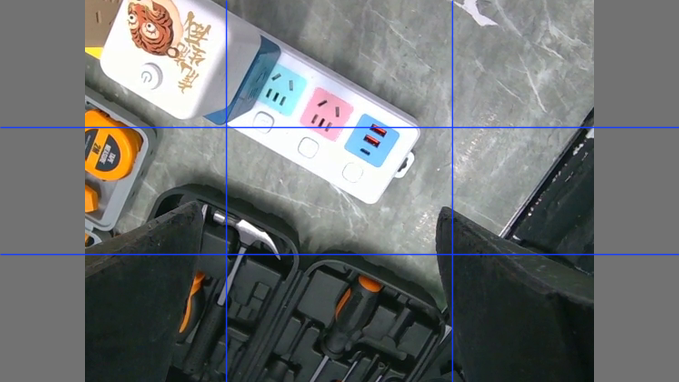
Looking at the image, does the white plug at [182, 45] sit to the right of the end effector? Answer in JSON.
{"estimate": false}
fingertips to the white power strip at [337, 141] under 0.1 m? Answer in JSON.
{"estimate": false}
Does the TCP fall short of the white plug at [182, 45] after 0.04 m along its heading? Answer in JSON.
{"estimate": true}
